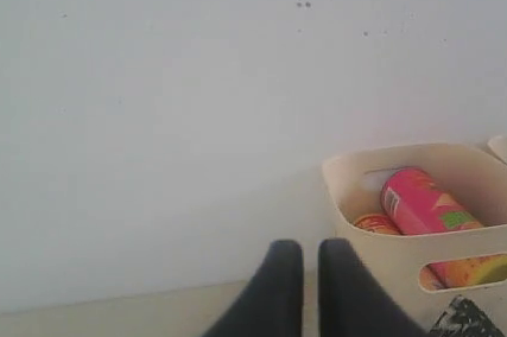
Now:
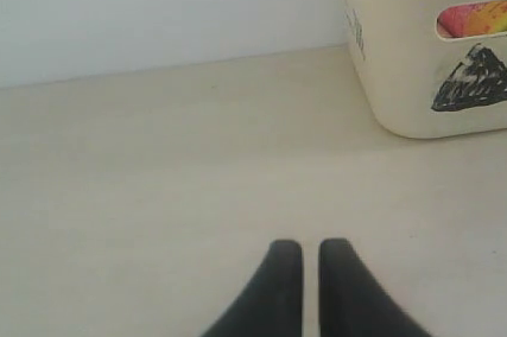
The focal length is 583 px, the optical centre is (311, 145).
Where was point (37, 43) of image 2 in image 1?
[38, 271]
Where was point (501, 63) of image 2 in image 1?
[482, 312]
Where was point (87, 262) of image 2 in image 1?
out of view
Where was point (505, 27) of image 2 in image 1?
[483, 278]
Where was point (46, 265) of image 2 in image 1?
out of view
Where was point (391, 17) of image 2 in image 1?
[377, 269]
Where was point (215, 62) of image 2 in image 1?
[209, 287]
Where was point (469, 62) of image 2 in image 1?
[452, 311]
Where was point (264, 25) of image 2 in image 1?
[258, 251]
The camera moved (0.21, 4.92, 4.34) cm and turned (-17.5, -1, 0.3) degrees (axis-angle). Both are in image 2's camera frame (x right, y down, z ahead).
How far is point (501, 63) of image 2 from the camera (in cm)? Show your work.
In image 1: (482, 312)
Lens distortion: small
Corrected for the turn = (482, 312) rotated by (17.5, 1, -0.3) degrees = (487, 129)
Disparity in y = 129 - 63 = 66 px
Pixels from centre = 129 - 145 = -16 px
Depth = (focal length × move down - pixels from centre × move ahead) / disparity = (583 × 4.92 - (-16) × 4.34) / 66 = (2868.36 - (-69.44)) / 66 = 2937.8 / 66 = 44.5 cm
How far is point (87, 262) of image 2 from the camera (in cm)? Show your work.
In image 1: out of view, so can't triangulate
Depth by eye ≈ 41.6 cm
